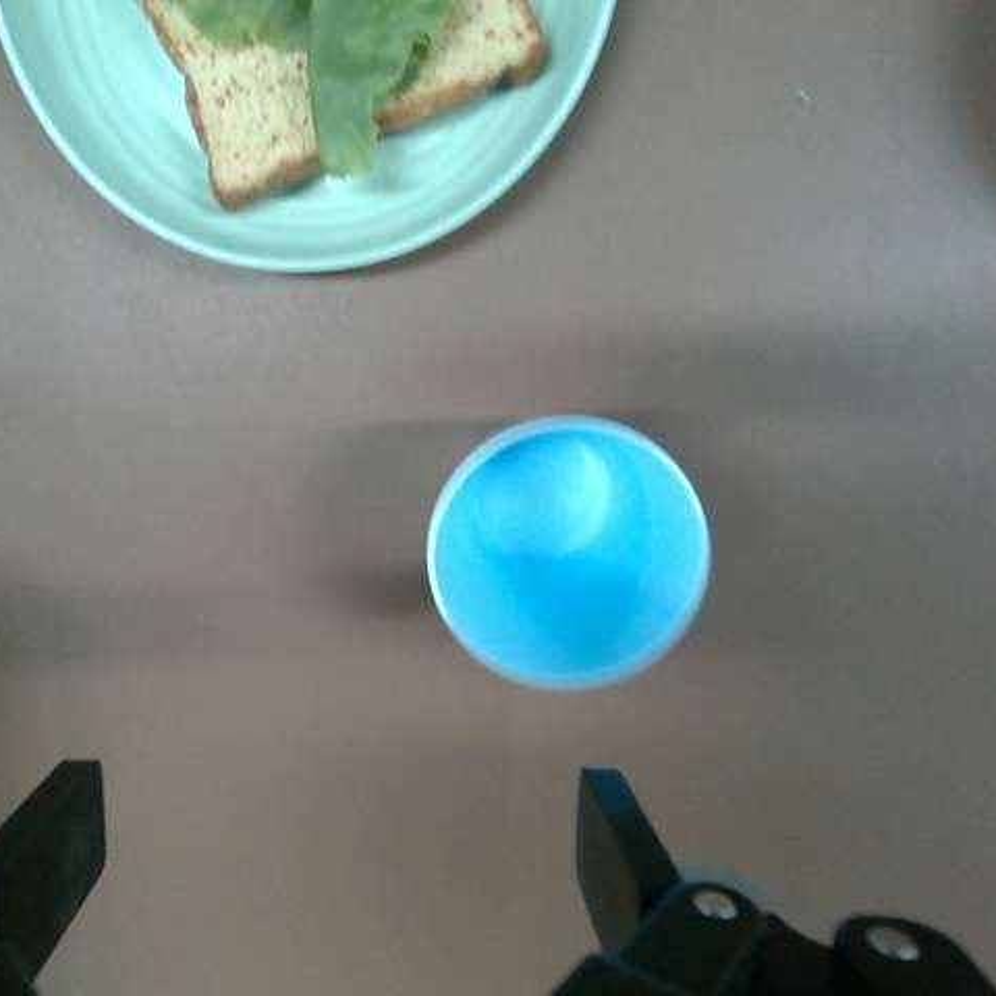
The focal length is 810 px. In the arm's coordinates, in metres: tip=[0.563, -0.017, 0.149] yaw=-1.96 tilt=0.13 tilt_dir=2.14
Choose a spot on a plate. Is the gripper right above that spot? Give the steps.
Plate: at (98, 77)
Going straight down, the gripper lands at: (395, 588)
Gap right in the image ≈ -0.097 m
Gap up in the image ≈ 0.185 m
Image right, in the arm's axes = (cos(yaw), sin(yaw)) = (cos(-1.96), sin(-1.96)) = (-0.379, -0.925)
Image up, in the arm's axes = (-sin(yaw), cos(yaw)) = (0.925, -0.379)
Move = gap right · image right + gap up · image up = -0.097 · (-0.379, -0.925) + 0.185 · (0.925, -0.379) = (0.208, 0.020) m
Goal = tip + move = (0.563, -0.017) + (0.208, 0.020) = (0.771, 0.003) m
Distance to move = √(0.208² + 0.020²) = 0.209 m
Lined up (within 0.02 m)? 0.209 ≥ 0.02, so no
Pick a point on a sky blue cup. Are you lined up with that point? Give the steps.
Sky blue cup: at (567, 534)
Going straight down, the gripper lands at: (395, 588)
Gap right in the image ≈ 0.066 m
Gap up in the image ≈ 0.022 m
Image right, in the arm's axes = (cos(yaw), sin(yaw)) = (cos(-1.96), sin(-1.96)) = (-0.379, -0.925)
Image up, in the arm's axes = (-sin(yaw), cos(yaw)) = (0.925, -0.379)
Move = gap right · image right + gap up · image up = 0.066 · (-0.379, -0.925) + 0.022 · (0.925, -0.379) = (-0.005, -0.069) m
Goal = tip + move = (0.563, -0.017) + (-0.005, -0.069) = (0.558, -0.086) m
Distance to move = √((-0.005)² + (-0.069)²) = 0.069 m
Lined up (within 0.02 m)? 0.069 ≥ 0.02, so no
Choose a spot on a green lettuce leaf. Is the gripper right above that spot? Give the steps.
Green lettuce leaf: at (370, 42)
Going straight down, the gripper lands at: (395, 588)
Gap right in the image ≈ -0.001 m
Gap up in the image ≈ 0.181 m
Image right, in the arm's axes = (cos(yaw), sin(yaw)) = (cos(-1.96), sin(-1.96)) = (-0.379, -0.925)
Image up, in the arm's axes = (-sin(yaw), cos(yaw)) = (0.925, -0.379)
Move = gap right · image right + gap up · image up = -0.001 · (-0.379, -0.925) + 0.181 · (0.925, -0.379) = (0.168, -0.068) m
Goal = tip + move = (0.563, -0.017) + (0.168, -0.068) = (0.731, -0.085) m
Distance to move = √(0.168² + (-0.068)²) = 0.181 m
Lined up (within 0.02 m)? 0.181 ≥ 0.02, so no
